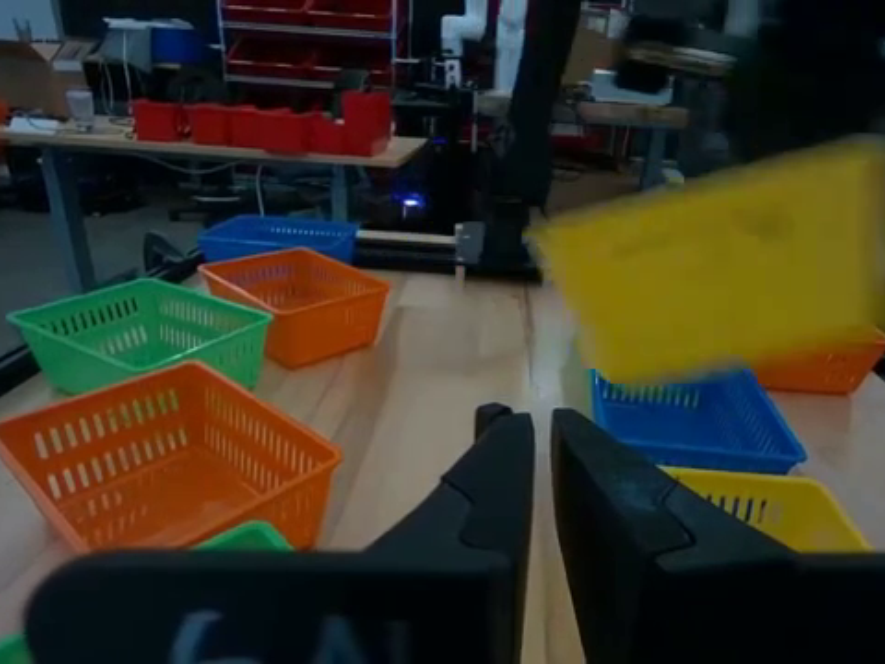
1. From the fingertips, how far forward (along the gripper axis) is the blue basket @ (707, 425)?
31.7 centimeters
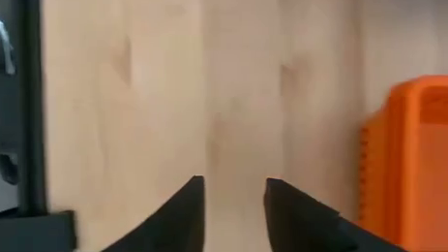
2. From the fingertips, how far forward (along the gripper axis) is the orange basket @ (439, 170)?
6.7 centimeters
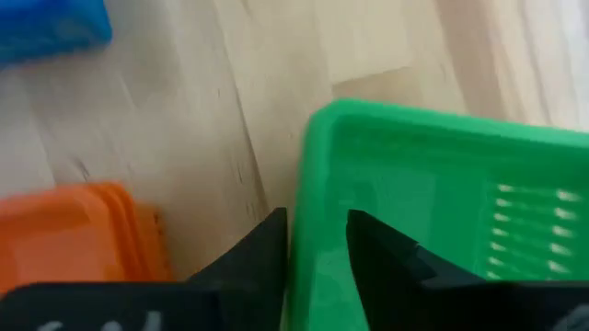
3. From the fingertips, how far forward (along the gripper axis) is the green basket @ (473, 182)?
4.1 centimeters
